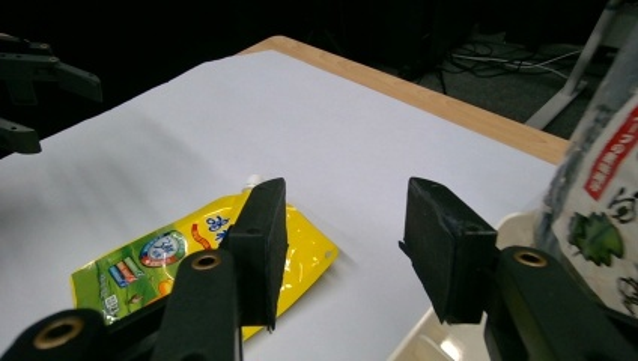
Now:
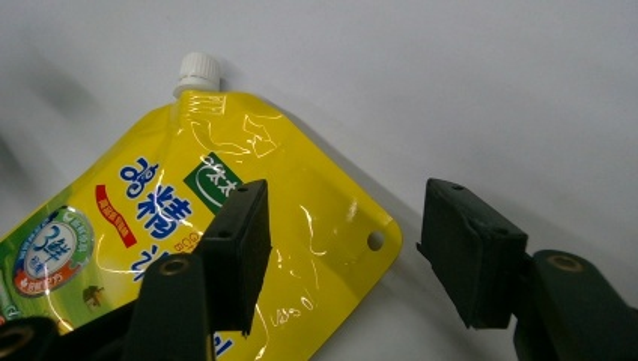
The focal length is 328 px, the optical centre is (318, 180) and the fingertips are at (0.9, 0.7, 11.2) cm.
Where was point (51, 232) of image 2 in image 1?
[166, 240]
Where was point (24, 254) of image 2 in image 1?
[147, 249]
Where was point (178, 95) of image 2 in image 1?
[243, 191]
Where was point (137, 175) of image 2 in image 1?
[215, 222]
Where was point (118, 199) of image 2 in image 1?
[203, 231]
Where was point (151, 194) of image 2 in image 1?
[224, 230]
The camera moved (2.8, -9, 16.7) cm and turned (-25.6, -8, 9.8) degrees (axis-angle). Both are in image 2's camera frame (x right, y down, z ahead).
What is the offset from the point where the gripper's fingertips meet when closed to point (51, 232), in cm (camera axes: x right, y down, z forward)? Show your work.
Same point in image 1: (166, 240)
Lens distortion: small
Corrected for the turn = (166, 240) rotated by (25.6, 8, -9.8) degrees = (218, 112)
Shift in x = 218 - 51 = 167 px
Pixels from centre = 218 - 318 = -100 px
Depth = (focal length * move right - pixels from centre * move ahead) / shift = (328 * 2.8 - (-100) * 16.7) / 167 = (918.4 - (-1670)) / 167 = 2588.4 / 167 = 15.5 cm
Right of the camera = (x - centre x) * depth / focal length = (51 - 318) * 15.5 / 328 = -12.6 cm
Down from the camera = (y - centre y) * depth / focal length = (232 - 180) * 15.5 / 328 = 2.5 cm
From the fingertips = (right, down, depth) - fingertips = (-12.6, 2.5, 15.5) - (0.9, 0.7, 11.2) = (-13.5, 1.8, 4.3) cm
Between the fingers? no
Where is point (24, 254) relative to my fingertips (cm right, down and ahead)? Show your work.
Same point in image 1: (147, 249)
Lens distortion: small
Corrected for the turn = (147, 249) rotated by (25.6, 8, -9.8) degrees = (204, 124)
Shift in x = 204 - 24 = 180 px
Pixels from centre = 204 - 318 = -114 px
Depth = (focal length * move right - pixels from centre * move ahead) / shift = (328 * 2.8 - (-114) * 16.7) / 180 = (918.4 - (-1903.8)) / 180 = 2822.2 / 180 = 15.7 cm
Right of the camera = (x - centre x) * depth / focal length = (24 - 318) * 15.7 / 328 = -14.1 cm
Down from the camera = (y - centre y) * depth / focal length = (254 - 180) * 15.7 / 328 = 3.5 cm
From the fingertips = (right, down, depth) - fingertips = (-14.1, 3.5, 15.7) - (0.9, 0.7, 11.2) = (-15.0, 2.8, 4.5) cm
Between the fingers? no
